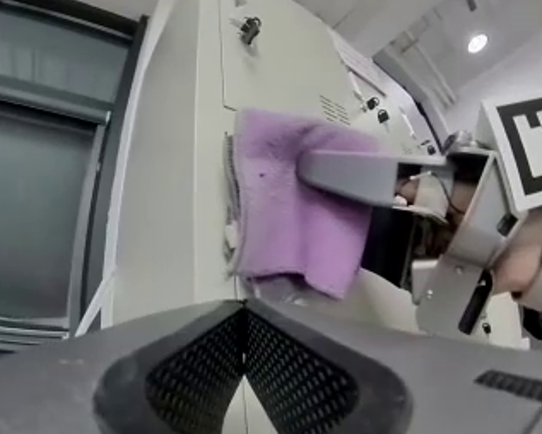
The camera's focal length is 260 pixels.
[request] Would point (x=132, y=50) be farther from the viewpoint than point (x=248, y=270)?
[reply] Yes.
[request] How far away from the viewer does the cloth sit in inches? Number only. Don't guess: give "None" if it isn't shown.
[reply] 7.7
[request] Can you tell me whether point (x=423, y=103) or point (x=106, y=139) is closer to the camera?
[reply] point (x=106, y=139)
